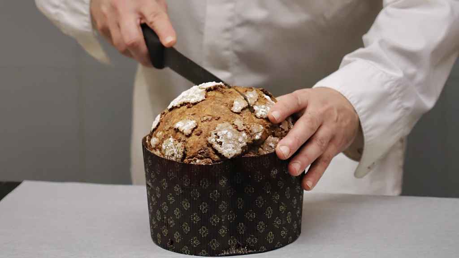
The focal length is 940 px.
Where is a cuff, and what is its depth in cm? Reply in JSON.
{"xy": [370, 107], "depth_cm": 107.6}
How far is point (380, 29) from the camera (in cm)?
111.6
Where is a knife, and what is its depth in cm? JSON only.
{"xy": [178, 62], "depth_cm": 109.4}
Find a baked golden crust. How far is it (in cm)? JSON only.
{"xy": [215, 125], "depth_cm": 95.0}
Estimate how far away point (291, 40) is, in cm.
122.2
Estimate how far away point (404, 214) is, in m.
1.07
